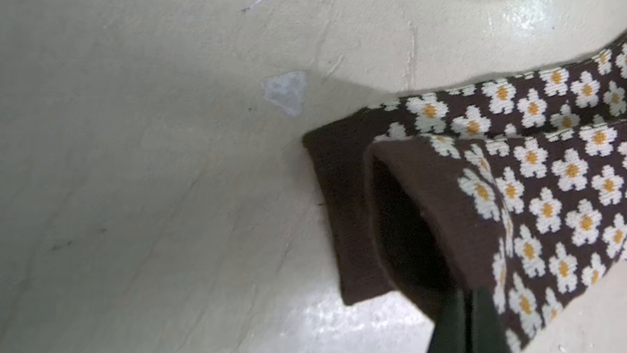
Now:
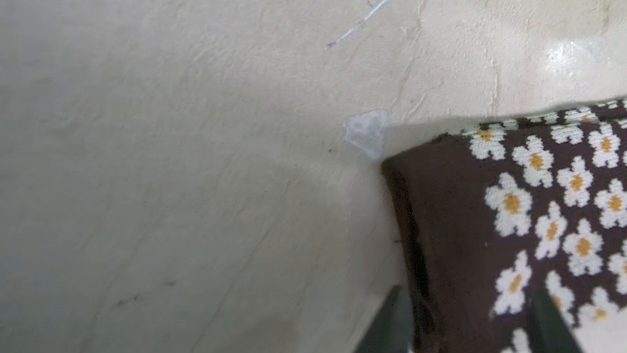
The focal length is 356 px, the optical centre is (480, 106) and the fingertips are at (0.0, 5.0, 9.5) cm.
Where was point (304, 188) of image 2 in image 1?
[227, 143]
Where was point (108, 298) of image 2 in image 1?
[42, 244]
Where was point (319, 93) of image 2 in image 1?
[236, 57]
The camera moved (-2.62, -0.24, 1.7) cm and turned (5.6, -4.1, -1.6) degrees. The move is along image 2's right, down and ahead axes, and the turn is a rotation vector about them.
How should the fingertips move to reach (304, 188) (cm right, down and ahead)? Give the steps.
Match in image 1: (227, 143)
Lens distortion: small
Without the rotation = (227, 143) rotated by (-5.6, 4.1, 1.6) degrees = (259, 170)
Parallax in x = 259 - 304 = -45 px
Pixels from centre = 259 - 480 = -221 px
Depth = (focal length * move right - pixels from centre * move ahead) / parallax = (356 * (-2.62) - (-221) * 1.7) / (-45) = (-932.72 - (-375.7)) / (-45) = -557.02 / (-45) = 12.4 cm
Right of the camera: about -6.1 cm
Down from the camera: about 2.7 cm
Offset = (right, down, depth) - fingertips = (-6.1, 2.7, 12.4) - (0.0, 5.0, 9.5) = (-6.1, -2.3, 2.9) cm
If I closed now, would that point be between the fingertips? no
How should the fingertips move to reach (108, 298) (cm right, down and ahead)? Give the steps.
Match in image 1: (42, 244)
Lens distortion: small
Without the rotation = (42, 244) rotated by (-5.6, 4.1, 1.6) degrees = (82, 261)
Parallax in y = 261 - 298 = -37 px
Pixels from centre = 261 - 106 = 155 px
Depth = (focal length * move down - pixels from centre * move ahead) / parallax = (356 * (-0.24) - 155 * 1.7) / (-37) = (-85.44 - 263.5) / (-37) = -348.94 / (-37) = 9.4 cm
Right of the camera: about -9.9 cm
Down from the camera: about 4.8 cm
Offset = (right, down, depth) - fingertips = (-9.9, 4.8, 9.4) - (0.0, 5.0, 9.5) = (-9.9, -0.2, -0.1) cm
If I closed now, would that point be between the fingertips? no
